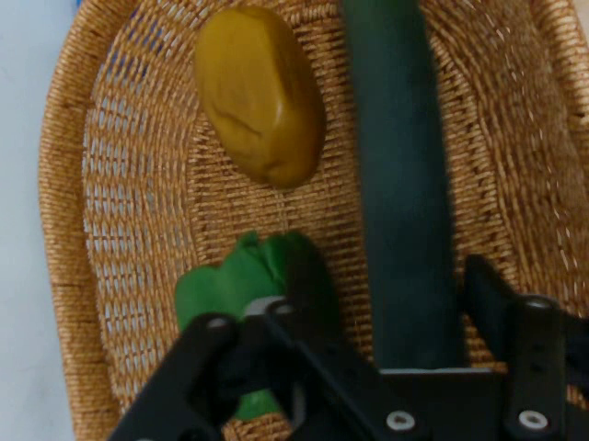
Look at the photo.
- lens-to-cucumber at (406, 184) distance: 0.181 metres
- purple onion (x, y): no purple onion visible
